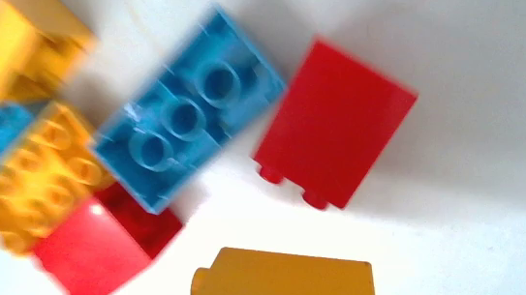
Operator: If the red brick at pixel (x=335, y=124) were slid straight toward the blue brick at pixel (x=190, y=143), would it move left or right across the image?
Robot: Left.
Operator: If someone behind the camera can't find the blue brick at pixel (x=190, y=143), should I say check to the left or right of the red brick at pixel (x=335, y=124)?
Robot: Left.
